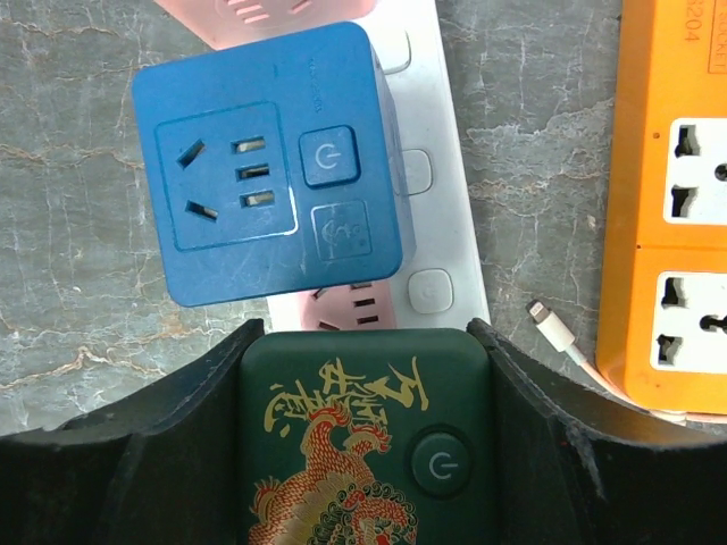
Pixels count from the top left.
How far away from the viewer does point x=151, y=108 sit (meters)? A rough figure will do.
0.12
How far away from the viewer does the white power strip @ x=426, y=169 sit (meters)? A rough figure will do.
0.17
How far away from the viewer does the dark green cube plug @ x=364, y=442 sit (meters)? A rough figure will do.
0.10
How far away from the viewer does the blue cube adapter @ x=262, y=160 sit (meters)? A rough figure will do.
0.11
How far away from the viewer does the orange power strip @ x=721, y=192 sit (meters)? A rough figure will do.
0.15
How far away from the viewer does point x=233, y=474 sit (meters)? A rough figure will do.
0.11
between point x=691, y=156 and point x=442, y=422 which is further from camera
point x=691, y=156
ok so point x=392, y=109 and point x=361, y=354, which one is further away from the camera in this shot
point x=392, y=109
